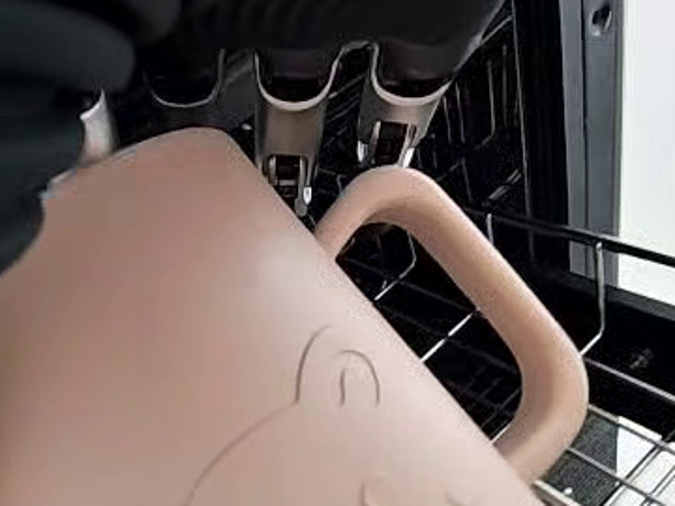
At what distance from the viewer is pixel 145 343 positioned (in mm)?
86

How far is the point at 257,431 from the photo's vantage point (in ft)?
0.280

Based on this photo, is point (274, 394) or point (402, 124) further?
point (402, 124)

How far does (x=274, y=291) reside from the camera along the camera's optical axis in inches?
3.72

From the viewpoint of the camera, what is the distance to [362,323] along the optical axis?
10.0 cm

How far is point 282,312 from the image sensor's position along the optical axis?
0.094 m

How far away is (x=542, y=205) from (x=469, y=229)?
0.146 metres

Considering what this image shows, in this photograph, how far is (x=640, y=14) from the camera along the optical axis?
0.831 ft

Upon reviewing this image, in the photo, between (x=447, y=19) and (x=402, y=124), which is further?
(x=402, y=124)

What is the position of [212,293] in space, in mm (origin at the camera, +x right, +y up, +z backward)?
(-19, -6, -91)

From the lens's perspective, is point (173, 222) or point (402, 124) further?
point (402, 124)

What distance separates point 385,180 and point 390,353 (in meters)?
0.048

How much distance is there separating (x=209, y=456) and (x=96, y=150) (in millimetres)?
51

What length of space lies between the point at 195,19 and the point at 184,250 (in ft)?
0.111

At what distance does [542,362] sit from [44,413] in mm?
101

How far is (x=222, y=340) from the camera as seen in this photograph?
8.9 cm

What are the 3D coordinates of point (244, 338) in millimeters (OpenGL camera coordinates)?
(-14, -13, -90)

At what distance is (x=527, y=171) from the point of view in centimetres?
25.9

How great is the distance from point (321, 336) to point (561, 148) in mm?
191

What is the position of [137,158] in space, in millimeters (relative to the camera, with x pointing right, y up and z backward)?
(-33, 16, -96)

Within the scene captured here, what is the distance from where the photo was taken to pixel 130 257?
0.090 meters
